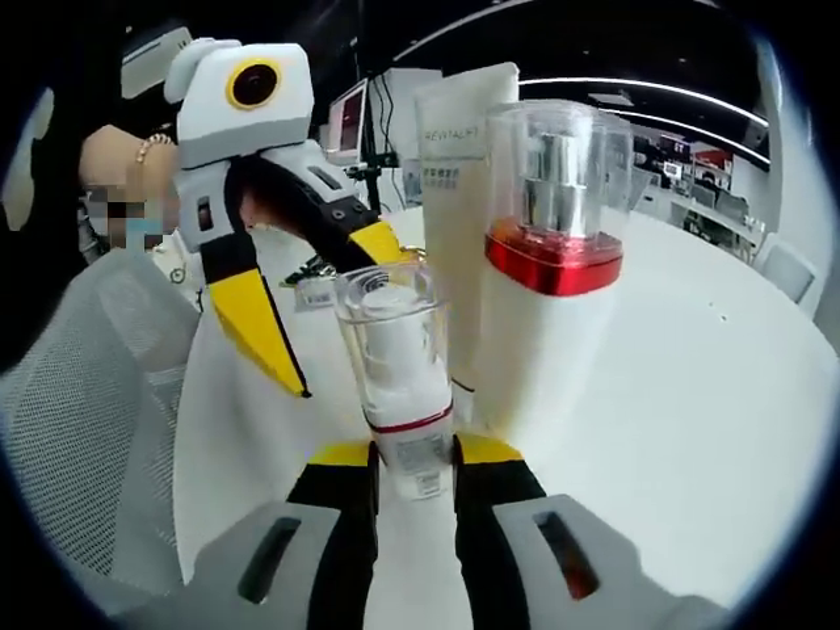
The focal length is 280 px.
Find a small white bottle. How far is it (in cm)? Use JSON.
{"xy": [391, 314], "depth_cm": 7.0}
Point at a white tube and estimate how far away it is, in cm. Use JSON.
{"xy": [453, 105], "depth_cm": 8.6}
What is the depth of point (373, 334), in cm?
7.1
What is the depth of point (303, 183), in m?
0.12
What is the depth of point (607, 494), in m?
0.11
